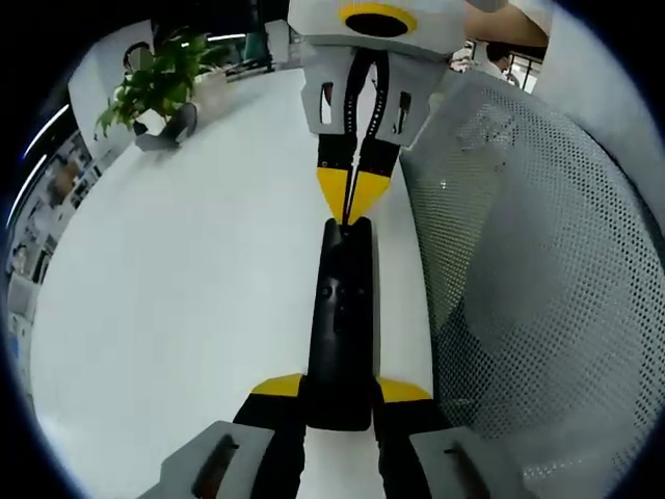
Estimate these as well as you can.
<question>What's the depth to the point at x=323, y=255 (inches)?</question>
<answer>About 6.1 in</answer>
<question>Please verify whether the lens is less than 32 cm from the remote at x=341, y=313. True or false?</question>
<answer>True</answer>
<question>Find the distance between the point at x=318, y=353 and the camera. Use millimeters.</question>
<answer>About 118 mm</answer>
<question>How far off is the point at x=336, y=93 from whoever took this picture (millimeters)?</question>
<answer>About 100 mm</answer>
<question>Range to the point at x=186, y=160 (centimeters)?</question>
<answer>About 28.7 cm</answer>
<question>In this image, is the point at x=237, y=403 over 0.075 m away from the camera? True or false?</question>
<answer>True</answer>
